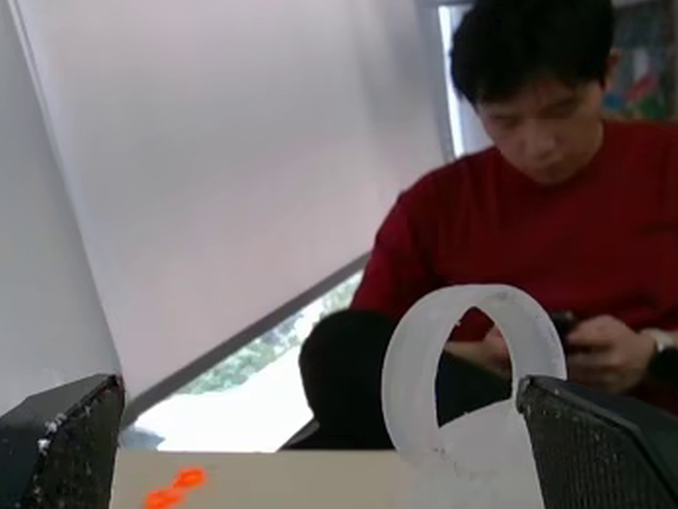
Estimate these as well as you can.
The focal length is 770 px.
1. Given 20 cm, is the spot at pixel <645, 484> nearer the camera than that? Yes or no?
yes
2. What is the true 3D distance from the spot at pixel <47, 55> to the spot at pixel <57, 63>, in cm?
1.5 cm
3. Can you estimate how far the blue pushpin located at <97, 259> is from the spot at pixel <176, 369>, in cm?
I don't see the blue pushpin anywhere in the frame.
